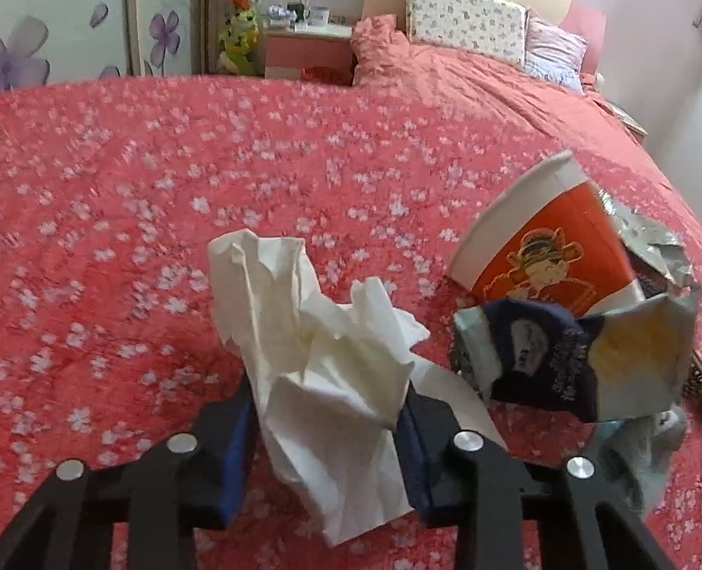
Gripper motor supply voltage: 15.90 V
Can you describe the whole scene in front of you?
My gripper is holding a crumpled piece of white paper or tissue above a red cloth with small white flowers. To the right lie an orange and white paper cup with a cartoon figure on it and some crumpled wrappers. In the background there is a bed with pinkish-red bedding and pillows, a bedside table, and a pale panel decorated with purple flowers.
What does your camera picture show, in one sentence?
It shows a black gripper around a crumpled white paper over a red floral cloth, with a paper cup and wrappers to the right and a bed behind.
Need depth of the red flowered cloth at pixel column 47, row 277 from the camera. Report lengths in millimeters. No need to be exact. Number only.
149
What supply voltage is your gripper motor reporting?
15.90 V
